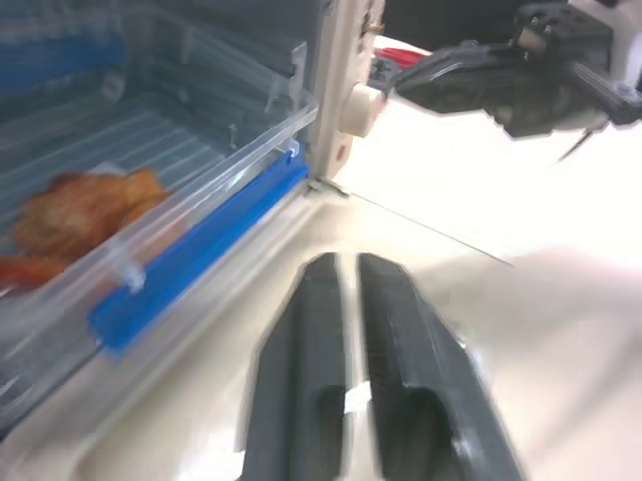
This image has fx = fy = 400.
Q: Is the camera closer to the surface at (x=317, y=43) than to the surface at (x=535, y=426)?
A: No.
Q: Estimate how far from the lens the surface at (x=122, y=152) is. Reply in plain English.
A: Maybe 27.9 centimeters.
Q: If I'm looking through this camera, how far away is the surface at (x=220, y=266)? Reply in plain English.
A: Estimated at 22.4 centimeters.
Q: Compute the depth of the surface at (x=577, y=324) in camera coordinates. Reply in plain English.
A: 24.8 centimeters.
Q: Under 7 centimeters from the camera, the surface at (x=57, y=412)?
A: No.
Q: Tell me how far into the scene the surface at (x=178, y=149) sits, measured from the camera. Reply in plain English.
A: That's 29.0 centimeters.
